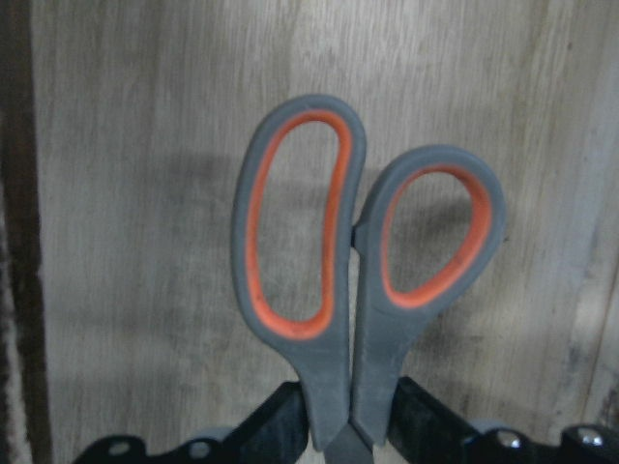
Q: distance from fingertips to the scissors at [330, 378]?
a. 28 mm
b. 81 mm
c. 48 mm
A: a. 28 mm
